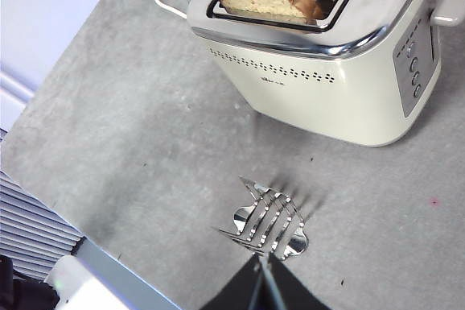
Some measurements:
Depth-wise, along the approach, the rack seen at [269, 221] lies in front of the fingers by 0.32 metres.
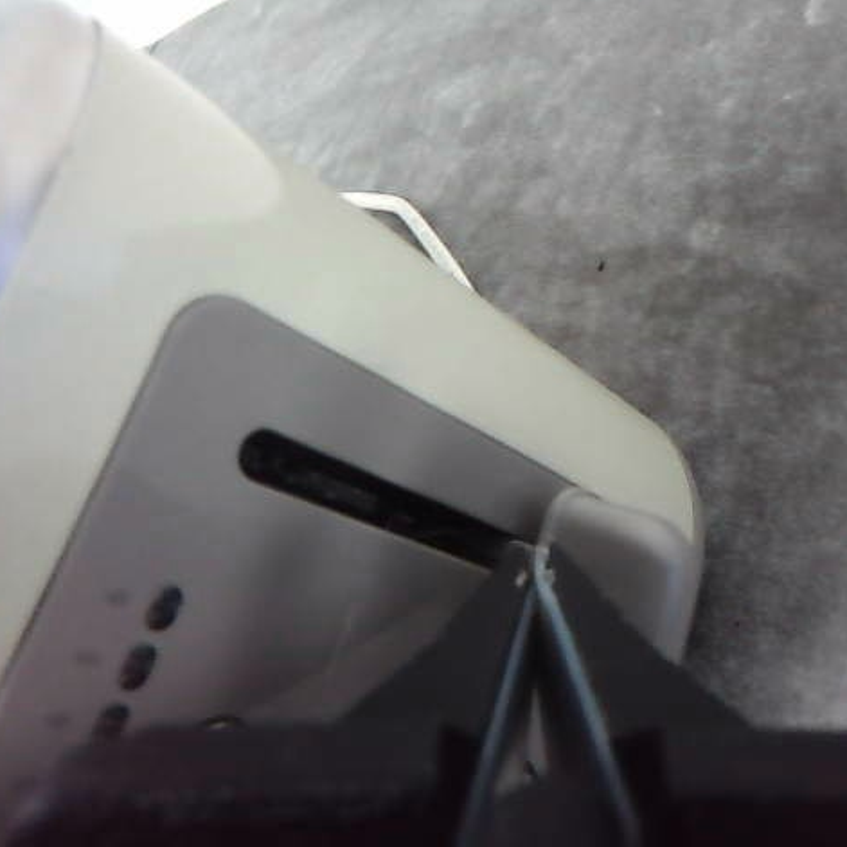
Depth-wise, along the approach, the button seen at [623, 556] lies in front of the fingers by 0.04 metres.
